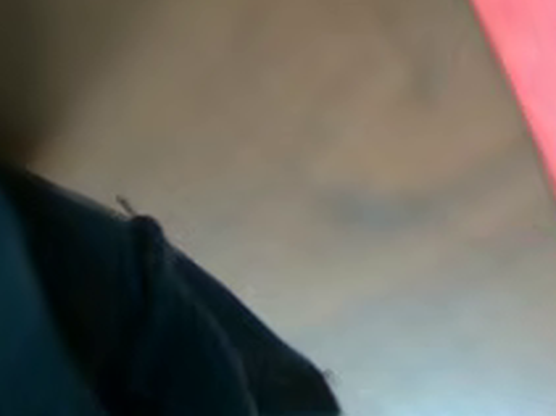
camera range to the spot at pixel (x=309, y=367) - 35.3 centimeters
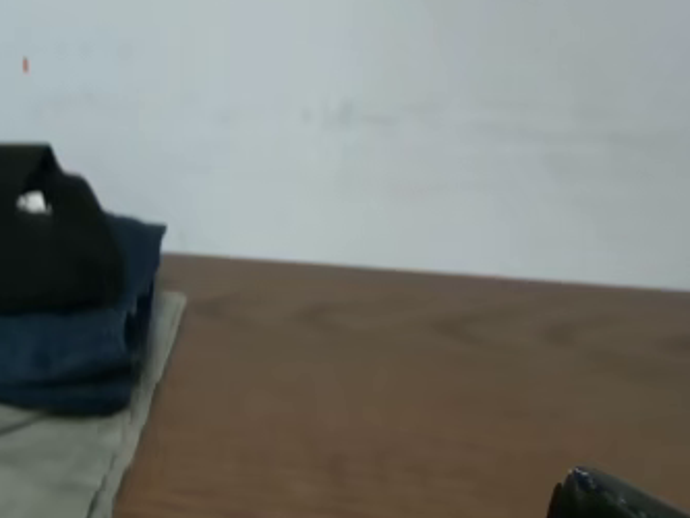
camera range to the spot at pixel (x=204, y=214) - 60.7 centimeters
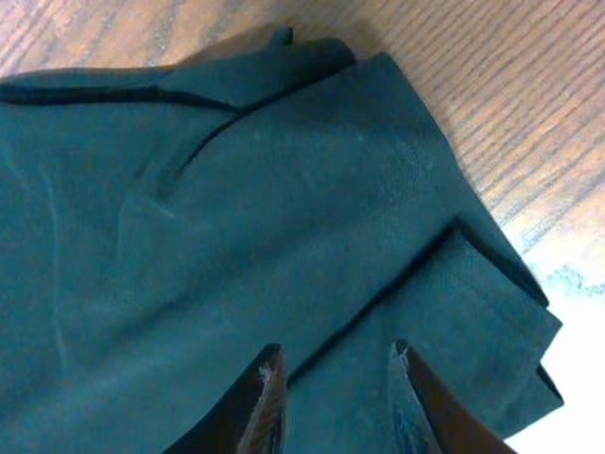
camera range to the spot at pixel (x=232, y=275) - 23.1 centimeters
